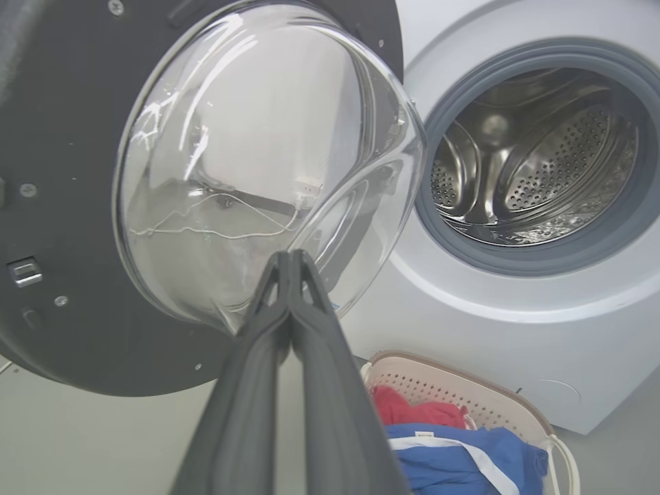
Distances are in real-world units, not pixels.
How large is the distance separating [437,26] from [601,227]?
382 millimetres

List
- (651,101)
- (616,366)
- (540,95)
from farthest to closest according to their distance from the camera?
(540,95) → (616,366) → (651,101)

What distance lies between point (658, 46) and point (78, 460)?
3.222 feet

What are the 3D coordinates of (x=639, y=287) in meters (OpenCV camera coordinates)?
(0.464, 0.060, 0.528)

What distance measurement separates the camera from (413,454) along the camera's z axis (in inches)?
19.98

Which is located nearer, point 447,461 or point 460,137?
point 447,461

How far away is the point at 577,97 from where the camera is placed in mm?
743

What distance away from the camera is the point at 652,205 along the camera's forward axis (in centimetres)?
47.6

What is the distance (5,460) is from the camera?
1.589 feet

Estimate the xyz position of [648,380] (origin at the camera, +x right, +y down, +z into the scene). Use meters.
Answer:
(0.794, 0.333, 0.874)

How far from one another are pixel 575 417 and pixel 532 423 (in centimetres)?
19.0

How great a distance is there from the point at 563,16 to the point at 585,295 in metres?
0.405

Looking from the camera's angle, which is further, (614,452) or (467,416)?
(614,452)

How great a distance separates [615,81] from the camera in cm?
43.0

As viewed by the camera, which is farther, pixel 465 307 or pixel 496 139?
pixel 496 139

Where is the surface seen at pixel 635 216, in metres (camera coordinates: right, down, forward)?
(0.426, -0.044, 0.489)

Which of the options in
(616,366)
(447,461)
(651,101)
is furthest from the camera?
(616,366)

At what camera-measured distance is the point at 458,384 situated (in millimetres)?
612

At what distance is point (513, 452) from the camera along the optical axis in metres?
0.522

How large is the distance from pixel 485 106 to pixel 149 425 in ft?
3.111

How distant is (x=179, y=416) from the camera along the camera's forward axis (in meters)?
0.599

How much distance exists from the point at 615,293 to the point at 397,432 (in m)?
0.400

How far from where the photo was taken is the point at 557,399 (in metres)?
0.660
